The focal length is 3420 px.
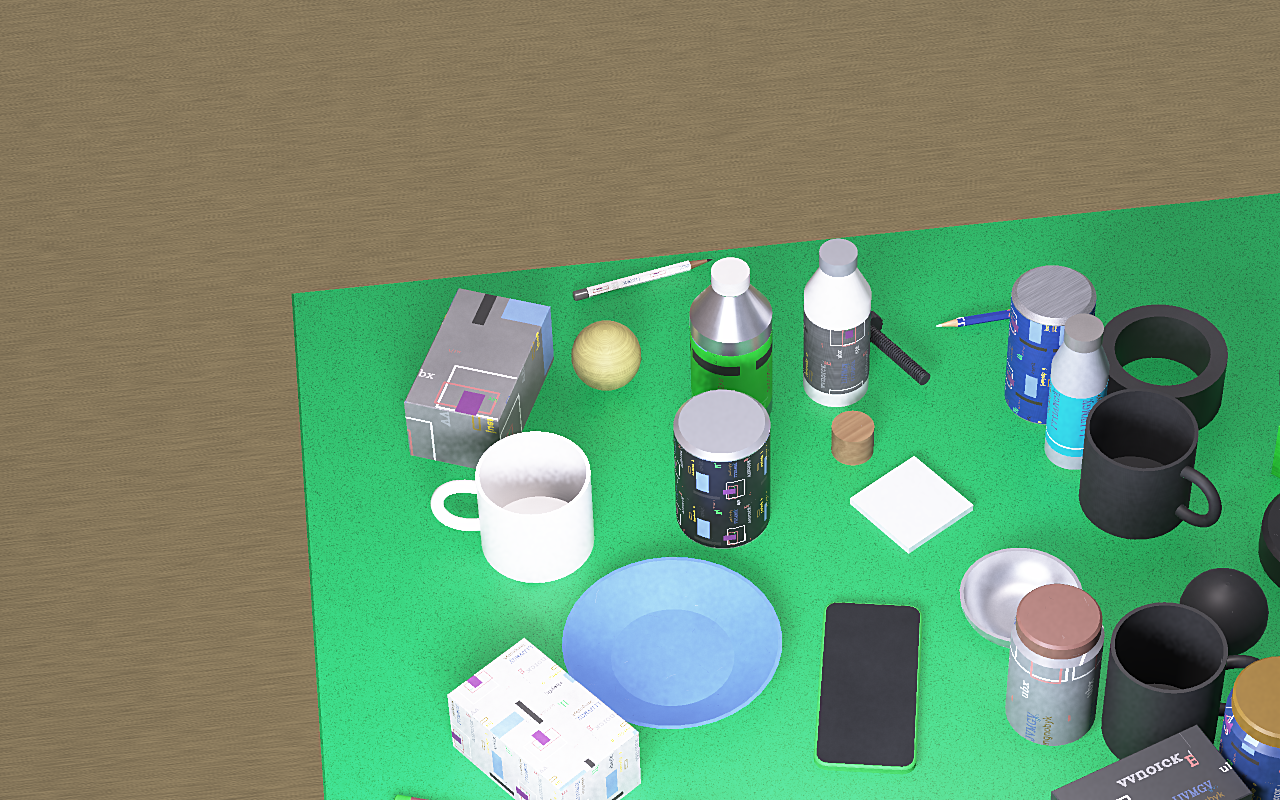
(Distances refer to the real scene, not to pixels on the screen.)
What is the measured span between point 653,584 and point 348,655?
9.39 inches

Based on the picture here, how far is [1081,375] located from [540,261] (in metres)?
1.219

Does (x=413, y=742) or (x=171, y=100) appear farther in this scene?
(x=171, y=100)

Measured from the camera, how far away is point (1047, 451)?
8.889 ft

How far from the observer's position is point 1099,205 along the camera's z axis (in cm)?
378.9

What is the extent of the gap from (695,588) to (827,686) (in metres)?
0.135

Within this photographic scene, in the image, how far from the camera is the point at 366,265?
375.8 centimetres

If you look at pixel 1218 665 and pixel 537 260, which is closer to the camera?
pixel 1218 665

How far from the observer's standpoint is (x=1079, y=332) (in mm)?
2614

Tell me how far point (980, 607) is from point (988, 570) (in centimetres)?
3.0

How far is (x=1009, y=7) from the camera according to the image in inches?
158.27

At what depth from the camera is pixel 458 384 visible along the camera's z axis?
269.8cm

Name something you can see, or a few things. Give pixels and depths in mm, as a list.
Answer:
- can (722, 468): 2584 mm
- mug (528, 506): 2688 mm

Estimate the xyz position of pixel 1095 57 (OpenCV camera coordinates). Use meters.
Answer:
(0.527, -0.396, 3.956)

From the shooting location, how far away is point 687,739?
253.3 cm

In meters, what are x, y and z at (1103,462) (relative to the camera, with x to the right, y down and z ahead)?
(0.353, 0.048, 2.608)

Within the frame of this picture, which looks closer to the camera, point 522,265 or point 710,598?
point 710,598

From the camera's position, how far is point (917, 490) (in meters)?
2.685
